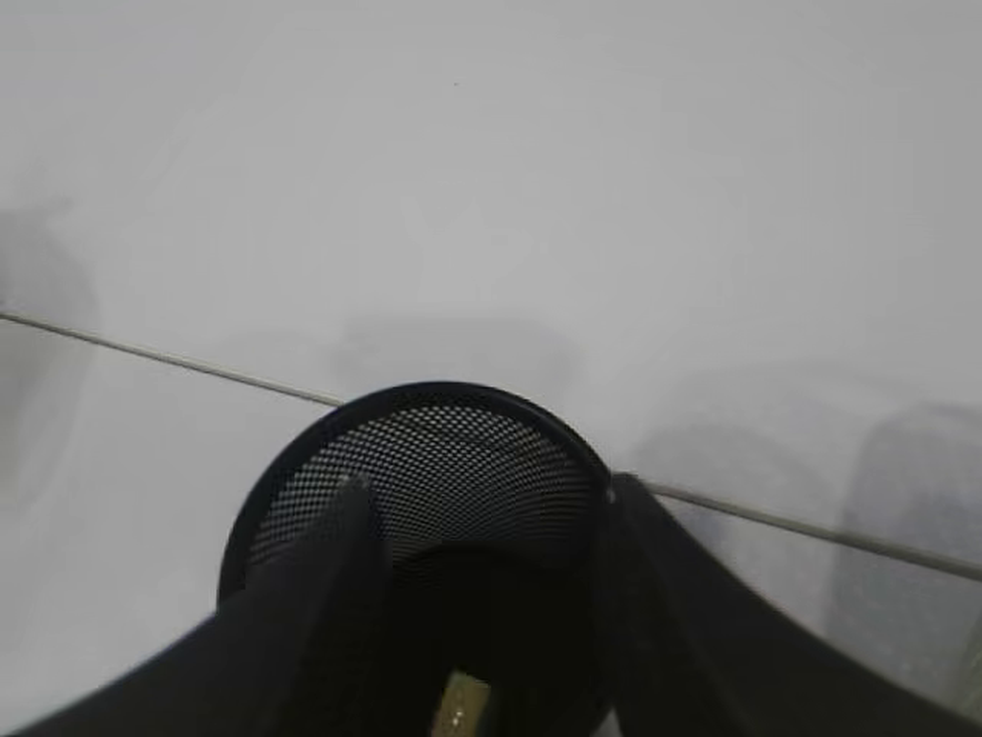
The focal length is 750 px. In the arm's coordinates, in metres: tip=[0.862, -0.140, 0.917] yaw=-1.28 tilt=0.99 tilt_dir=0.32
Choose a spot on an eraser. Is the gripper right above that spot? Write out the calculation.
Eraser: pixel (468, 707)
Where the gripper would land: (499, 648)
Error right in the picture ≈ -0.008 m
Error up in the picture ≈ -0.017 m
Picture right, in the arm's axes = (cos(yaw), sin(yaw)) = (cos(-1.28), sin(-1.28)) = (0.287, -0.958)
Picture up, in the arm's axes = (-sin(yaw), cos(yaw)) = (0.958, 0.287)
Move = error right × picture right + error up × picture up = -0.008 × (0.287, -0.958) + (-0.017) × (0.958, 0.287) = (-0.019, 0.003) m
Target = tip + move = (0.862, -0.140) + (-0.019, 0.003) = (0.843, -0.137) m
Length of the move = √((-0.019)² + 0.003²) = 0.019 m
Lined up (within 0.02 m)? 0.019 < 0.02, so yes
